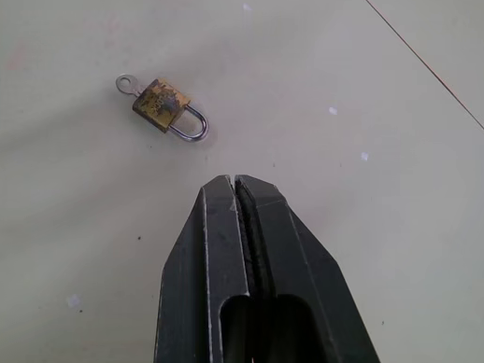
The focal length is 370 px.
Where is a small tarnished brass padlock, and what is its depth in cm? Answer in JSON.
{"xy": [160, 104], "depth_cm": 19.4}
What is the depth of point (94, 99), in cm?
20.2
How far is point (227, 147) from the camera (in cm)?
20.5
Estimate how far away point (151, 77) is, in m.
0.216
